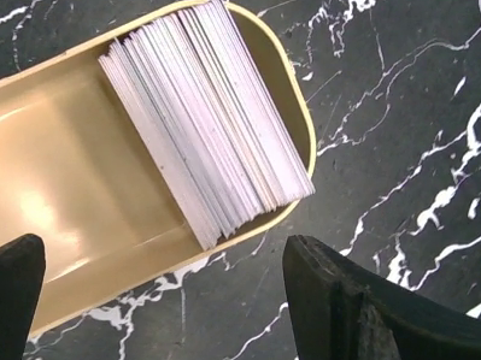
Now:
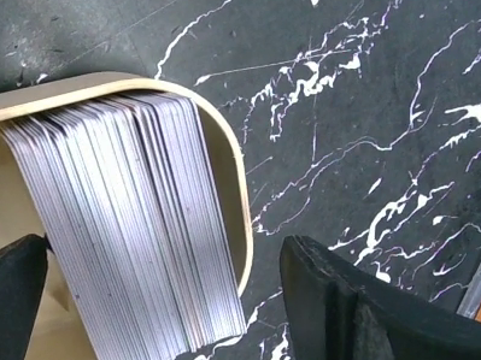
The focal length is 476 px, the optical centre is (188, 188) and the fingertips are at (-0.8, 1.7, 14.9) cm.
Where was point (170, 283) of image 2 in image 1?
[233, 146]
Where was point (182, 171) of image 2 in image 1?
[224, 52]
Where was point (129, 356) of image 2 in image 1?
[212, 215]
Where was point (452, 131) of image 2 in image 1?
out of view
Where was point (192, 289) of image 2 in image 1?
[254, 152]
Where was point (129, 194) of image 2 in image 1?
[186, 76]
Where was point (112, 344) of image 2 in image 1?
[196, 205]
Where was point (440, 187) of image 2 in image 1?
out of view
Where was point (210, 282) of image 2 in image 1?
[270, 146]
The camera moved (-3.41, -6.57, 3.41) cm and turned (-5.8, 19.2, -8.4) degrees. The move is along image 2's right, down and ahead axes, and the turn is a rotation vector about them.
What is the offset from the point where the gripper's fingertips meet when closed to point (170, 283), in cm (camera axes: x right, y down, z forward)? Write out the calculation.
Match in image 1: (233, 146)
Lens distortion: small
Corrected for the turn = (233, 146) rotated by (5.8, -19.2, 8.4) degrees = (81, 90)
Shift in y = 90 − 283 = -193 px
Pixels from centre = 90 − 188 = -98 px
Depth = (focal length × move down − pixels from centre × move ahead) ÷ shift = (476 × (-6.57) − (-98) × 3.41) ÷ (-193) = (-3127.32 − (-334.18)) ÷ (-193) = -2793.14 ÷ (-193) = 14.5 cm
Right of the camera = (x − centre x) × depth ÷ focal length = (170 − 188) × 14.5 ÷ 476 = -0.5 cm
Down from the camera = (y − centre y) × depth ÷ focal length = (283 − 188) × 14.5 ÷ 476 = 2.9 cm
From the fingertips = (right, down, depth) − fingertips = (-0.5, 2.9, 14.5) − (-0.8, 1.7, 14.9) = (0.3, 1.2, -0.4) cm
Would closing now pinch that exact spot? yes
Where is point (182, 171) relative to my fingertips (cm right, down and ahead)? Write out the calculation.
Match in image 1: (224, 52)
Lens distortion: small
Corrected for the turn = (224, 52) rotated by (5.8, -19.2, 8.4) degrees = (85, -11)
Shift in y = -11 − 171 = -182 px
Pixels from centre = -11 − 188 = -199 px
Depth = (focal length × move down − pixels from centre × move ahead) ÷ shift = (476 × (-6.57) − (-199) × 3.41) ÷ (-182) = (-3127.32 − (-678.59)) ÷ (-182) = -2448.73 ÷ (-182) = 13.5 cm
Right of the camera = (x − centre x) × depth ÷ focal length = (182 − 188) × 13.5 ÷ 476 = -0.2 cm
Down from the camera = (y − centre y) × depth ÷ focal length = (171 − 188) × 13.5 ÷ 476 = -0.5 cm
From the fingertips = (right, down, depth) − fingertips = (-0.2, -0.5, 13.5) − (-0.8, 1.7, 14.9) = (0.6, -2.2, -1.4) cm
Would closing now pinch that exact spot? no
